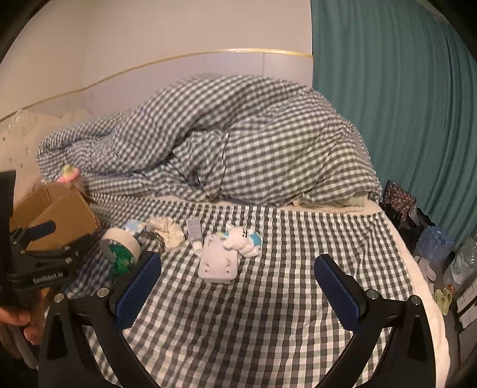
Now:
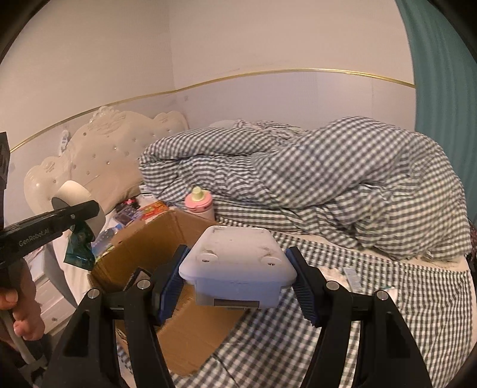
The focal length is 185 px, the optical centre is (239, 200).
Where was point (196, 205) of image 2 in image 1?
[65, 180]
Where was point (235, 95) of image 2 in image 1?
[132, 86]
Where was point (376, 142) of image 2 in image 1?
[207, 88]
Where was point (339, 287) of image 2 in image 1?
on the gripper
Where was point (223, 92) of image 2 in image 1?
[123, 85]
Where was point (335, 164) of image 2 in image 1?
[163, 117]
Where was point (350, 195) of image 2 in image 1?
[185, 144]
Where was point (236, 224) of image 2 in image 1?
[102, 196]
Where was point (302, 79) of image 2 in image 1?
[193, 62]
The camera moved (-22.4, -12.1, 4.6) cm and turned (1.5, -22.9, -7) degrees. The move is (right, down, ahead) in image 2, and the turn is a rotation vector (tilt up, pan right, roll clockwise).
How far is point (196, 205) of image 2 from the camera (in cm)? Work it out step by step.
Same point in image 1: (65, 180)
Lens distortion: too large to triangulate
Estimated depth ~ 51.8 cm
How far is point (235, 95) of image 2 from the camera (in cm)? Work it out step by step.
Same point in image 1: (132, 86)
Lens distortion: too large to triangulate
Estimated depth ~ 132.4 cm
